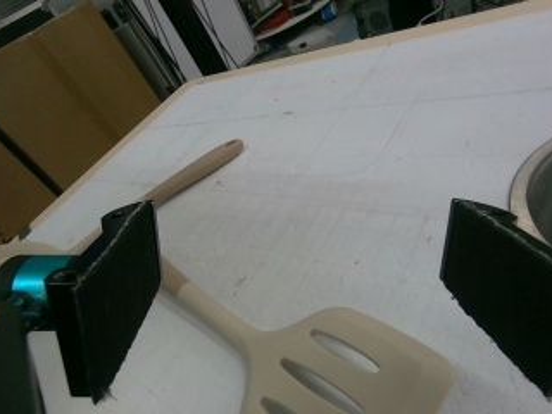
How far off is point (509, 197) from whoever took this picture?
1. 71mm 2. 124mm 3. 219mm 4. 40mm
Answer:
3. 219mm
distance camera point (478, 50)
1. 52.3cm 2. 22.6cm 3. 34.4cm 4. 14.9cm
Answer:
3. 34.4cm
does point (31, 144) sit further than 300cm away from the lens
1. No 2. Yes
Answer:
1. No
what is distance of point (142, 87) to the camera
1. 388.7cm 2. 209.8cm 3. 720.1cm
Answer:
2. 209.8cm
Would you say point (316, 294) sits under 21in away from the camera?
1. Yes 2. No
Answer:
1. Yes
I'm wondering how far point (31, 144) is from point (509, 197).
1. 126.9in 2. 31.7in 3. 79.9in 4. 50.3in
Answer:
3. 79.9in
